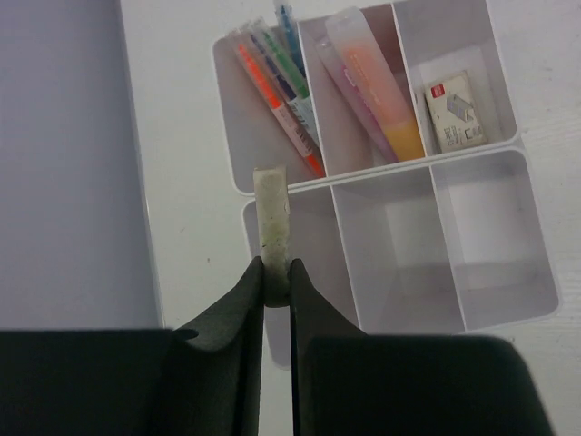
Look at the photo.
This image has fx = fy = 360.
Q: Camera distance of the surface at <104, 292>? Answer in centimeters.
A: 40.8 cm
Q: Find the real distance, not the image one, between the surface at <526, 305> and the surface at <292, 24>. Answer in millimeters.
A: 208 mm
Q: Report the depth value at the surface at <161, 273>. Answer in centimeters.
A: 42.0 cm
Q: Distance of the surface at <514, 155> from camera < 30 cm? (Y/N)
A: Y
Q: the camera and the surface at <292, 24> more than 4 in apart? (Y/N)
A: Y
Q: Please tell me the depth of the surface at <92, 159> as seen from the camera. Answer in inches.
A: 16.3 in
